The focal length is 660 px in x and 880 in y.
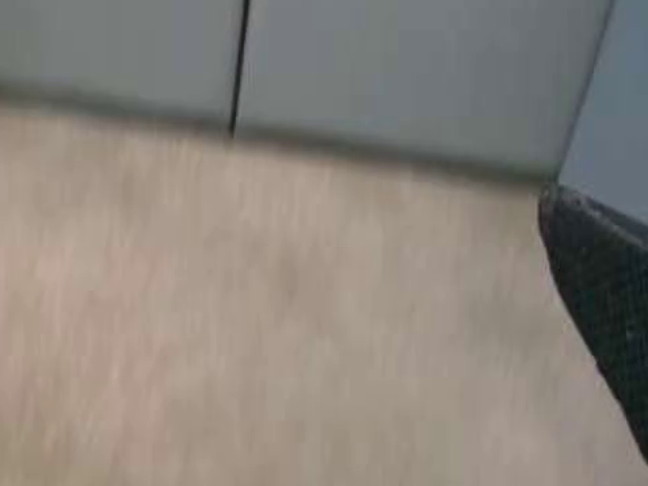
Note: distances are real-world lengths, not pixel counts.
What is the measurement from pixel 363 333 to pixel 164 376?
0.155 metres

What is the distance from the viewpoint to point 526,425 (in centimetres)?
48.2

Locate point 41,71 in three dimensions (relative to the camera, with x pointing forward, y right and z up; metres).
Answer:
(0.737, -0.335, 0.153)

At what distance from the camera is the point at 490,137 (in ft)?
2.753

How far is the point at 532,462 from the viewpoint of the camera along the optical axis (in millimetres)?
459

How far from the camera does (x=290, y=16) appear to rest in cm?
75.2

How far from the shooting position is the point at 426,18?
77.0cm

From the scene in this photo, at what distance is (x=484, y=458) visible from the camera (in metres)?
0.451

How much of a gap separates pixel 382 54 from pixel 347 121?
0.072 metres

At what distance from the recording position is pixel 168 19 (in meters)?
0.736

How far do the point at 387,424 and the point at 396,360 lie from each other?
5.4 cm

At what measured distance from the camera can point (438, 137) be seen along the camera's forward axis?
2.725ft

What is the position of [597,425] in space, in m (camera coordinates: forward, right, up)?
(0.499, 0.185, -0.095)

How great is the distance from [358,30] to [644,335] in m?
0.691

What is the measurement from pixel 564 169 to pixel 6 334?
653 mm

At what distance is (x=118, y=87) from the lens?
0.756 m

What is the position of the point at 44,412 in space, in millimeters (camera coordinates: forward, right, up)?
(393, -175, -80)

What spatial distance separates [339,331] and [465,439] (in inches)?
4.14
